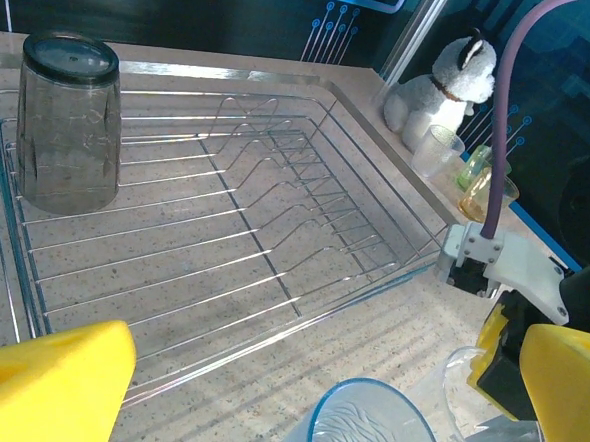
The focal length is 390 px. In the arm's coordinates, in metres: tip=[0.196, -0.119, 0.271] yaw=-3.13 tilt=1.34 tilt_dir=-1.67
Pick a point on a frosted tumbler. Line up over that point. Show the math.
Frosted tumbler: pixel (363, 409)
Going straight down, the gripper lands: below the image
Error right in the image ~ 0.086 m
Error up in the image ~ 0.043 m
Image right, in the arm's axes = (cos(yaw), sin(yaw)) = (cos(-3.13), sin(-3.13)) = (-1.000, -0.012)
Image up, in the arm's axes = (-sin(yaw), cos(yaw)) = (0.012, -1.000)
Move = error right * image right + error up * image up = 0.086 * (-1.000, -0.012) + 0.043 * (0.012, -1.000) = (-0.085, -0.044) m
Target = tip + move = (0.196, -0.119) + (-0.085, -0.044) = (0.111, -0.163) m
Distance to move = sqrt((-0.085)**2 + (-0.044)**2) = 0.096 m
Lined up already (within 0.02 m)? 0.096 >= 0.02, so no
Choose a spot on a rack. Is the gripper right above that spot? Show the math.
Rack: pixel (254, 222)
Going straight down, the gripper lands: below the image
Error right in the image ~ 0.022 m
Error up in the image ~ 0.286 m
Image right, in the arm's axes = (cos(yaw), sin(yaw)) = (cos(-3.13), sin(-3.13)) = (-1.000, -0.012)
Image up, in the arm's axes = (-sin(yaw), cos(yaw)) = (0.012, -1.000)
Move = error right * image right + error up * image up = 0.022 * (-1.000, -0.012) + 0.286 * (0.012, -1.000) = (-0.019, -0.286) m
Target = tip + move = (0.196, -0.119) + (-0.019, -0.286) = (0.177, -0.405) m
Distance to move = sqrt((-0.019)**2 + (-0.286)**2) = 0.287 m
Lined up (within 0.02 m)? 0.287 >= 0.02, so no
